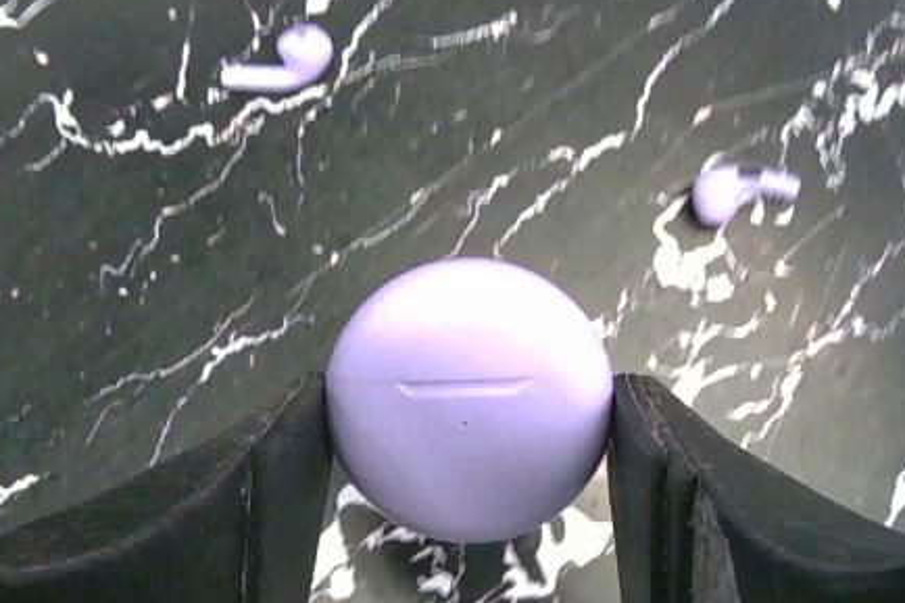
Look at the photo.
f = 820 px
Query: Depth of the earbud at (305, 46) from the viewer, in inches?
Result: 9.4 inches
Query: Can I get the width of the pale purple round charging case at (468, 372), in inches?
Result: 1.8 inches
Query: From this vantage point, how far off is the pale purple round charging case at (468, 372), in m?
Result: 0.131 metres
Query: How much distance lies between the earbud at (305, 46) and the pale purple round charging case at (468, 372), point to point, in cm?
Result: 14.7 centimetres
